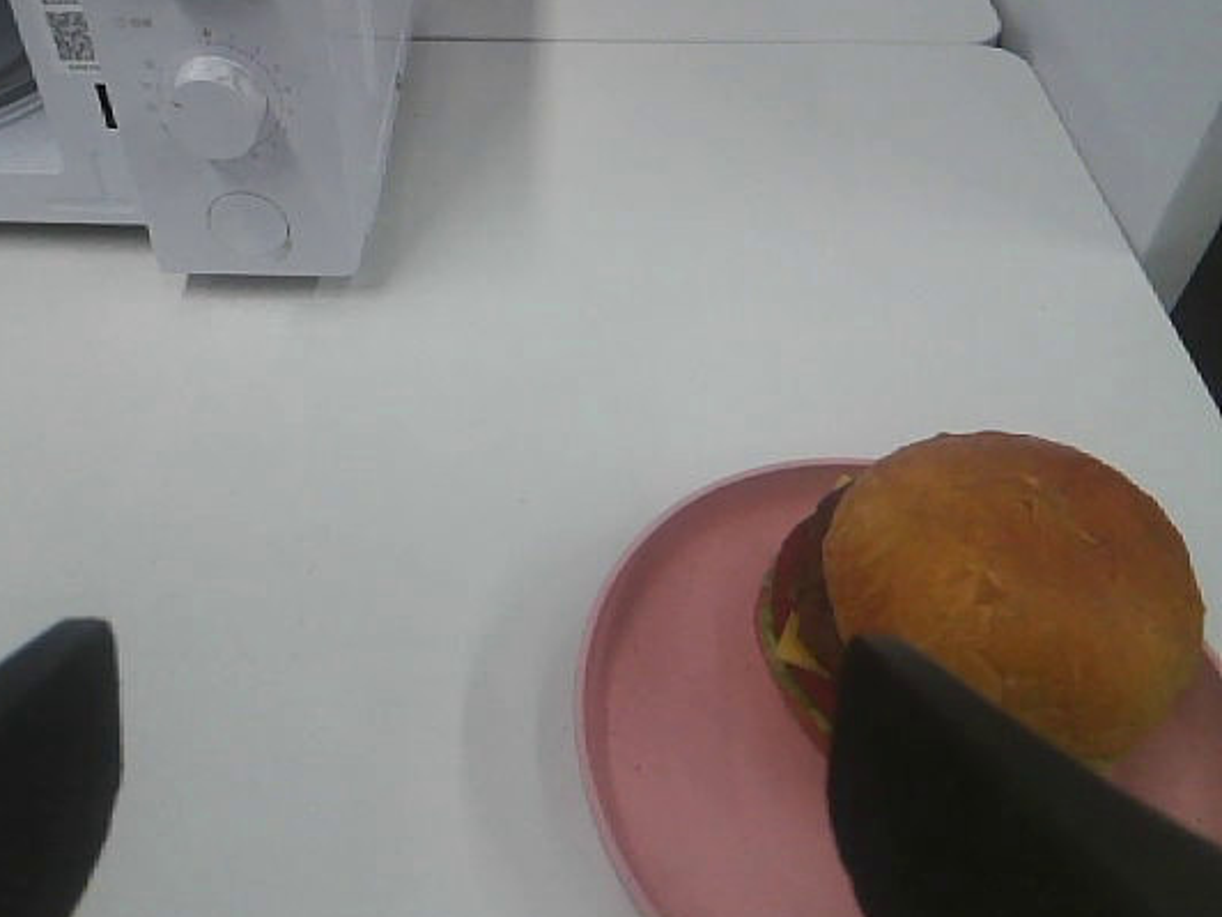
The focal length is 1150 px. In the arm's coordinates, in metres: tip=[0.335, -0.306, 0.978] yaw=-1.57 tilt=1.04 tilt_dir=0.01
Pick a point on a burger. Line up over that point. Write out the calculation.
Burger: at (1004, 589)
Going straight down, the gripper lands: below the image
Offset right in the image ≈ 0.133 m
Offset up in the image ≈ 0.097 m
Image right, in the arm's axes = (cos(yaw), sin(yaw)) = (cos(-1.57), sin(-1.57)) = (0.001, -1.000)
Image up, in the arm's axes = (-sin(yaw), cos(yaw)) = (1.000, 0.001)
Move = offset right × image right + offset up × image up = 0.133 × (0.001, -1.000) + 0.097 × (1.000, 0.001) = (0.097, -0.133) m
New position = tip + move = (0.335, -0.306) + (0.097, -0.133) = (0.432, -0.439) m
Distance to move = √(0.097² + (-0.133)²) = 0.165 m
Lined up before moving (within 0.02 m)? 0.165 ≥ 0.02, so no
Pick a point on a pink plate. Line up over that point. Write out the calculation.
Pink plate: at (694, 752)
Going straight down, the gripper lands: below the image
Offset right in the image ≈ 0.067 m
Offset up in the image ≈ 0.090 m
Image right, in the arm's axes = (cos(yaw), sin(yaw)) = (cos(-1.57), sin(-1.57)) = (0.001, -1.000)
Image up, in the arm's axes = (-sin(yaw), cos(yaw)) = (1.000, 0.001)
Move = offset right × image right + offset up × image up = 0.067 × (0.001, -1.000) + 0.090 × (1.000, 0.001) = (0.090, -0.067) m
New position = tip + move = (0.335, -0.306) + (0.090, -0.067) = (0.425, -0.373) m
Distance to move = √(0.090² + (-0.067)²) = 0.112 m
Lined up before moving (within 0.02 m)? 0.112 ≥ 0.02, so no
